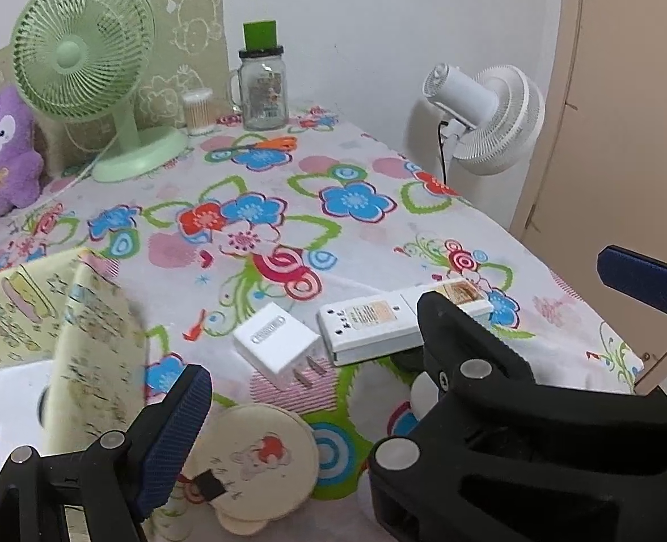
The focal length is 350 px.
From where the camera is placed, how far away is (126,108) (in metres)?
0.424

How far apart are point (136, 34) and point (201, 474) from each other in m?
0.453

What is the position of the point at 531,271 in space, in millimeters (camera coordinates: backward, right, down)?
(-300, 191, -1)

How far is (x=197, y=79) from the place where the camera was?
550 mm

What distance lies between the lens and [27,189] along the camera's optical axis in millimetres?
401

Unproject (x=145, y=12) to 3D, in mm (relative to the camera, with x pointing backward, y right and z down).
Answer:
(-286, -221, -311)

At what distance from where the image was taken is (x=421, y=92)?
79.6 centimetres

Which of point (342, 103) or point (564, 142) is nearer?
point (342, 103)

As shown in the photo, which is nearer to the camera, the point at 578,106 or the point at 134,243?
the point at 134,243

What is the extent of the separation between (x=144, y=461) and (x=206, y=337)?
0.185 meters

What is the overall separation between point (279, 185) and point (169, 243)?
14.9 centimetres

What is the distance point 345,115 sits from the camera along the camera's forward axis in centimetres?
75.2

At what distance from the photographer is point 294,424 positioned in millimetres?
190

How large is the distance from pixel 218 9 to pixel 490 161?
63.3 centimetres

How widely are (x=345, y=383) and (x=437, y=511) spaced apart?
0.584 ft

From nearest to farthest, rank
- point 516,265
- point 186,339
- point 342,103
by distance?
point 186,339 < point 516,265 < point 342,103

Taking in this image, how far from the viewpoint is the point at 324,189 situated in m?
0.396

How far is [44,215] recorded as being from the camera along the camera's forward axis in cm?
38.0

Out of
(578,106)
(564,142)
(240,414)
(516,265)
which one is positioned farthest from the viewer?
(564,142)

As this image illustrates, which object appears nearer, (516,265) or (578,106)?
(516,265)

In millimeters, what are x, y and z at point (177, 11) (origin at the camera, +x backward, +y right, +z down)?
(-444, -271, -462)

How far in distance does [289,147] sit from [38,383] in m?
0.432

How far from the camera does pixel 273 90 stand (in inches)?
19.75
